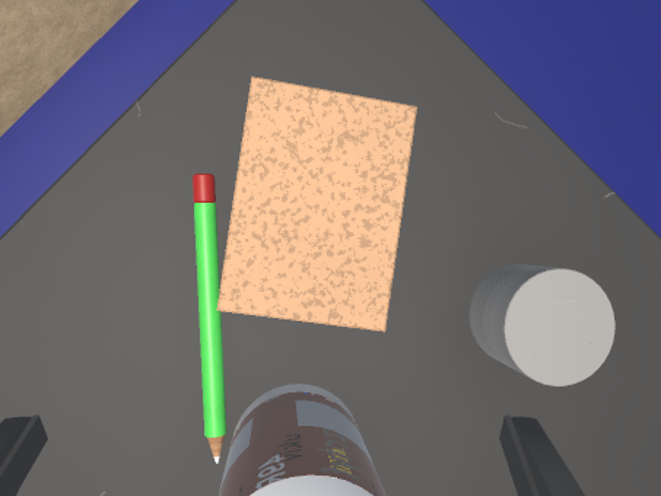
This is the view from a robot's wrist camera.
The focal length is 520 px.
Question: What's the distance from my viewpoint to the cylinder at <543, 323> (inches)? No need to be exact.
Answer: 9 in, roughly.

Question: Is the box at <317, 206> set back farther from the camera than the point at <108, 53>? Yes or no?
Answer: No.

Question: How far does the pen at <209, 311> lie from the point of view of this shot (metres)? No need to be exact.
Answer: I'd estimate 0.26 m.

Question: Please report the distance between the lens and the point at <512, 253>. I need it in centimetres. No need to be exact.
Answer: About 29 cm.

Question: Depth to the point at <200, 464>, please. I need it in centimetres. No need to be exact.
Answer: 27 cm from the camera.

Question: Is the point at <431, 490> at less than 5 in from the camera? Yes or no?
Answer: No.

